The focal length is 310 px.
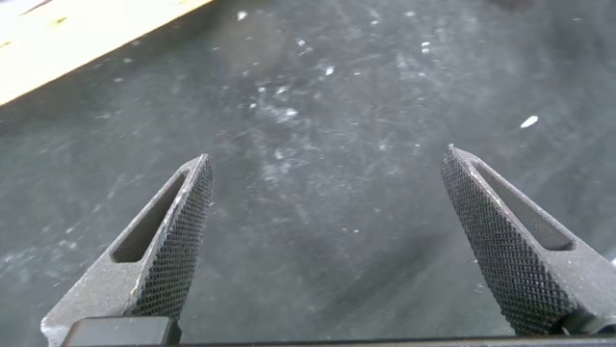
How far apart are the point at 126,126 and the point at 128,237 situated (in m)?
0.194

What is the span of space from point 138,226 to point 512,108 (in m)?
0.372

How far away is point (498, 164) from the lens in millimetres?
319

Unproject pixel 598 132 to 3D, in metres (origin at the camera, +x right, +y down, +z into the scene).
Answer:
(0.340, -0.046, 0.353)

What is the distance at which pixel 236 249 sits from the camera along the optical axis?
255mm

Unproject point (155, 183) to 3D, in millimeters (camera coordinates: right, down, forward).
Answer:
(-115, 9, 244)

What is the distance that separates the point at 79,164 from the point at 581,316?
0.937 feet

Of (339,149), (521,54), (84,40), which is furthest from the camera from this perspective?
(521,54)

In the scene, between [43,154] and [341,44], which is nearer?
[43,154]

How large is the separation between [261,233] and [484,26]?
312 millimetres

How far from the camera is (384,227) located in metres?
0.287

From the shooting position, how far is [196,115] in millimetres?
254

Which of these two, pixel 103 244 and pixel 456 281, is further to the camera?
pixel 456 281

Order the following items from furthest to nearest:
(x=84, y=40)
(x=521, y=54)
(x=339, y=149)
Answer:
(x=521, y=54)
(x=339, y=149)
(x=84, y=40)

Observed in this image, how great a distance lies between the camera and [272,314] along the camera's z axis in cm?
25.9

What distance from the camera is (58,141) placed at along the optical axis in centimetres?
23.2

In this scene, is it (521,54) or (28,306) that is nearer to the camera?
(28,306)

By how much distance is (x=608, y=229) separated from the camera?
0.352m

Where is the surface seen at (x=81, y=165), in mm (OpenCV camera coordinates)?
(-168, -5, 234)

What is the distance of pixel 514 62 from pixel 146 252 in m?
0.395

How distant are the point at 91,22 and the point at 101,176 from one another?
0.109 metres

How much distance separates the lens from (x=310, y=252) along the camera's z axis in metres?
0.269

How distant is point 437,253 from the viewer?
299 mm
